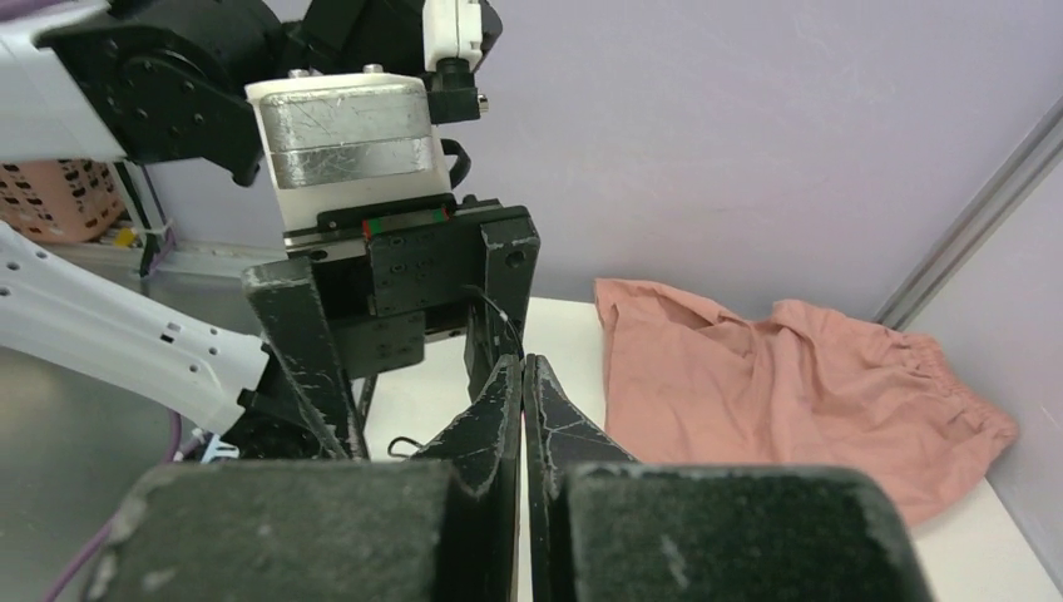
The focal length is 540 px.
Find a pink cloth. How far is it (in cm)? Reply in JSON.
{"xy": [806, 388], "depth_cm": 62.3}
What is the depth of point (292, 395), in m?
0.405
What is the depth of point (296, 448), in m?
0.404
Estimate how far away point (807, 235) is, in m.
0.702
